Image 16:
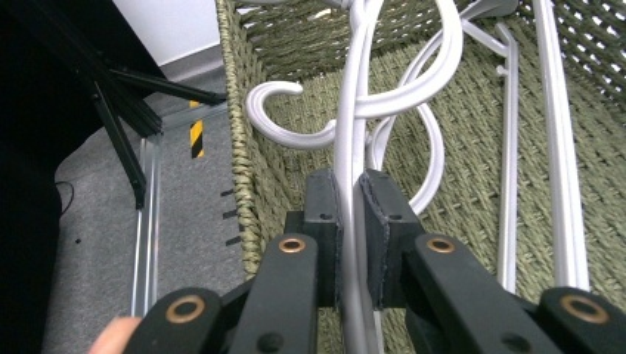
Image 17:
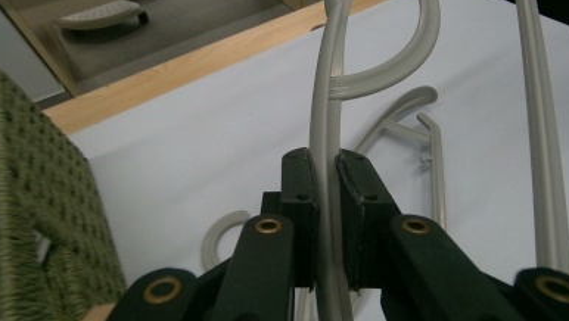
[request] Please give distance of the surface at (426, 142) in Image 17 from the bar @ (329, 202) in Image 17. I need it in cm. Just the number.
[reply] 24.7
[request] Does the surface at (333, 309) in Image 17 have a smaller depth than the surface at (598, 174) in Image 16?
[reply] Yes
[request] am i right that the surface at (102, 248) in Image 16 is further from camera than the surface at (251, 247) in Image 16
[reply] Yes
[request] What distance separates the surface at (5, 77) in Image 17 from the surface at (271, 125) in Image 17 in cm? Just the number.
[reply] 22.7
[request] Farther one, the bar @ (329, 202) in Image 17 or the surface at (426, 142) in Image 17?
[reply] surface at (426, 142) in Image 17
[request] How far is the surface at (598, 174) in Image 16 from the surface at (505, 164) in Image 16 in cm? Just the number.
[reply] 5.6
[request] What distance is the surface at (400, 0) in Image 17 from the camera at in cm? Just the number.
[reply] 50.3
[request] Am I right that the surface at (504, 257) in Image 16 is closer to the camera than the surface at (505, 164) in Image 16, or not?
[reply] Yes
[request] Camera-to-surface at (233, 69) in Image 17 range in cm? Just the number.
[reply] 41.5
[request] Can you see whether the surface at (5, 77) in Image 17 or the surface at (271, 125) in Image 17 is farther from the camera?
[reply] surface at (271, 125) in Image 17
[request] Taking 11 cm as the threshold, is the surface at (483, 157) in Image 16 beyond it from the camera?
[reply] Yes
